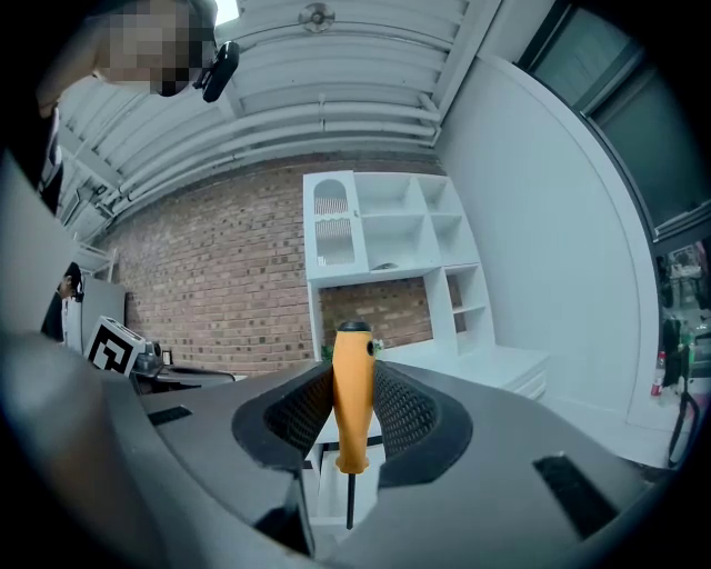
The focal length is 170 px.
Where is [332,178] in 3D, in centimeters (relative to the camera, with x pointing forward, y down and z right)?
(88.5, -59.9, -12.9)

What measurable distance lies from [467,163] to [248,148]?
185.8 centimetres

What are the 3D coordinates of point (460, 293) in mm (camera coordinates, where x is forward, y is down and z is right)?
(1069, 91, 745)

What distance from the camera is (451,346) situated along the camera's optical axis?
79.0cm

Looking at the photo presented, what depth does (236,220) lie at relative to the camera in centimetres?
112.3

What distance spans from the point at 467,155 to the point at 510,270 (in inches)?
38.31

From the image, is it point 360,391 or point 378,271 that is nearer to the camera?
point 360,391

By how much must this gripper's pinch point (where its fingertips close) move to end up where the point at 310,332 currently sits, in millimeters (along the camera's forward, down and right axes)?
(907, 273, -272)

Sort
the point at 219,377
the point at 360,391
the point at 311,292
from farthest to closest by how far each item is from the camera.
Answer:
the point at 311,292
the point at 219,377
the point at 360,391

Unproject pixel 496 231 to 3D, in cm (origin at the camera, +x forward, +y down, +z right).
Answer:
(92.9, -34.0, 97.1)

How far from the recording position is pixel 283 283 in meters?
1.059

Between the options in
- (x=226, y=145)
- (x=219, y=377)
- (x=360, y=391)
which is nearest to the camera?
(x=360, y=391)

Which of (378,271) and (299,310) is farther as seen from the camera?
(299,310)

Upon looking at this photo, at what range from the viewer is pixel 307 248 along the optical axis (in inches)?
31.08

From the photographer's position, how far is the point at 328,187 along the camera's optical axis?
35.30 inches

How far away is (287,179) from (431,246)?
1.245 meters

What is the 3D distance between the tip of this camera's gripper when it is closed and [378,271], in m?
0.718

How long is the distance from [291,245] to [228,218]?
636mm

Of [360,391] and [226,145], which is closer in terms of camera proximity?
[360,391]

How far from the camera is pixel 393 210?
112.8 cm

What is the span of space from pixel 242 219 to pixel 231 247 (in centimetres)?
23.9

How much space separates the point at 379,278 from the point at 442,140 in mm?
1558

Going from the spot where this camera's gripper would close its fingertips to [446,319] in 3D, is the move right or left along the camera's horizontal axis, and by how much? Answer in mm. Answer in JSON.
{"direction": "right", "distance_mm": 504}

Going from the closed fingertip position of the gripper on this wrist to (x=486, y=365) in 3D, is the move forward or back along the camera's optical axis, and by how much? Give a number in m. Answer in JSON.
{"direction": "forward", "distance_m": 0.480}

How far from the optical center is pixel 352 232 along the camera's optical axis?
0.822m

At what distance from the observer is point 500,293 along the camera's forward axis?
0.940 meters

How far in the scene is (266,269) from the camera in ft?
3.504
